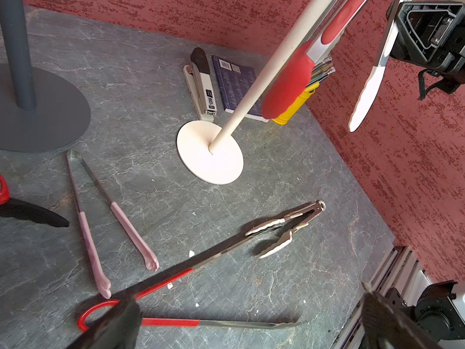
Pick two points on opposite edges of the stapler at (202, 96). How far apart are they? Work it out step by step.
True size ≈ 14.7 cm
Edge pixels: (192, 52), (209, 121)
Apparent size = sqrt((209 - 192)^2 + (121 - 52)^2) = 71 px
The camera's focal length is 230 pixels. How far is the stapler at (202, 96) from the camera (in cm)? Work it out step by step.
Distance = focal length * true size / apparent size = 230 * 14.7 / 71 = 47.6 cm
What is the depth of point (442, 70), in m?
0.297
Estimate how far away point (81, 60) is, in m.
0.389
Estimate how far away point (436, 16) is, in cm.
28.4
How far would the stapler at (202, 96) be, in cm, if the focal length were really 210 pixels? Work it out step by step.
Distance = focal length * true size / apparent size = 210 * 14.7 / 71 = 43.5 cm
